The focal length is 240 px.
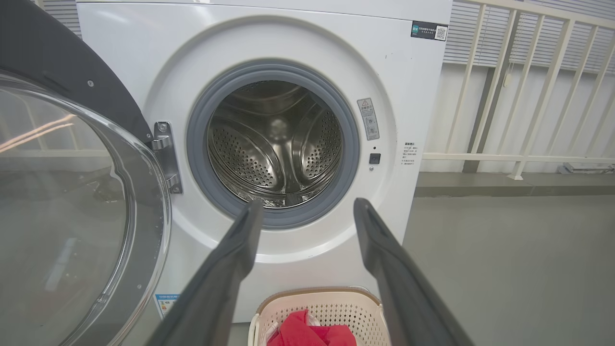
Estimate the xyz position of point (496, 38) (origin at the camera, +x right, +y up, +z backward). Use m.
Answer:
(1.053, 0.823, -1.252)

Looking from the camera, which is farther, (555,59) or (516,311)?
(555,59)

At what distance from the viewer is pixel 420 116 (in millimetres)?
425

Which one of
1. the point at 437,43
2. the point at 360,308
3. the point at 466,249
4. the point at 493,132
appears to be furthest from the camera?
the point at 493,132

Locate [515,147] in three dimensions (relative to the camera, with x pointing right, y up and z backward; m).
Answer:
(1.354, 0.243, -1.483)

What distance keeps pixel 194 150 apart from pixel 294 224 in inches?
10.27

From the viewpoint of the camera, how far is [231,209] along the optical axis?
1.654 ft

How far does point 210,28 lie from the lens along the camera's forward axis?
1.198 feet

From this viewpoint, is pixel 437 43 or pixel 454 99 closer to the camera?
pixel 437 43

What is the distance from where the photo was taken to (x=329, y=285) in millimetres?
587

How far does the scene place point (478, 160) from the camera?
148.1cm

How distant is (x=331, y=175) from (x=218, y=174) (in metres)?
0.241

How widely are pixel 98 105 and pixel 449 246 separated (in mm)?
1251

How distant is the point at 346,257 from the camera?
0.549 metres

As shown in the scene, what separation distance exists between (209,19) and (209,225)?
38.9cm

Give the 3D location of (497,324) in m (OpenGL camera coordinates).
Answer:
(0.590, -0.436, -0.700)

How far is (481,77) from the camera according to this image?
1.333m

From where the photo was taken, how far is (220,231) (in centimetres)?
51.8

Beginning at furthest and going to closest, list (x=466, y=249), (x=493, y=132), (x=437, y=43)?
(x=493, y=132) > (x=466, y=249) > (x=437, y=43)

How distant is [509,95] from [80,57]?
75.60 inches

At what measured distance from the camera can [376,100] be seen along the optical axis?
435 mm

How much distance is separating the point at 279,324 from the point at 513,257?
110.1 centimetres
